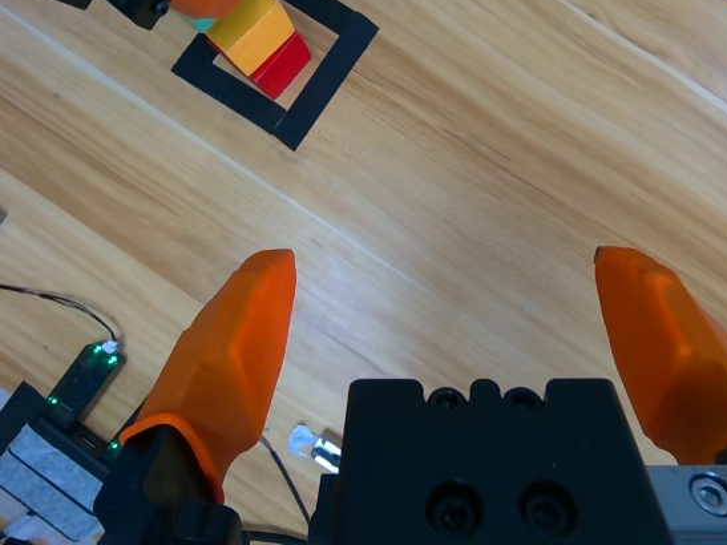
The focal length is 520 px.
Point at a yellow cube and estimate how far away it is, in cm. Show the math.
Location: (249, 33)
Edge pixels: (225, 55), (278, 1)
Size in pixels = √((278 - 225)² + (55 - 1)²) = 76 px
Actual size ≈ 4.0 cm
Distance from the camera = focal length · actual size / size in pixels = 520 · 4.0 / 76 = 27.4 cm
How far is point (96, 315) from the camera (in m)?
0.345
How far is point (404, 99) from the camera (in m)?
0.352
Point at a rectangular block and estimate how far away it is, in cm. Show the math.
Location: (290, 59)
Edge pixels: (261, 89), (306, 43)
Size in pixels = √((306 - 261)² + (89 - 43)²) = 64 px
Actual size ≈ 4.1 cm
Distance from the camera = focal length · actual size / size in pixels = 520 · 4.1 / 64 = 33.3 cm
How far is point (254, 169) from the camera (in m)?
0.350
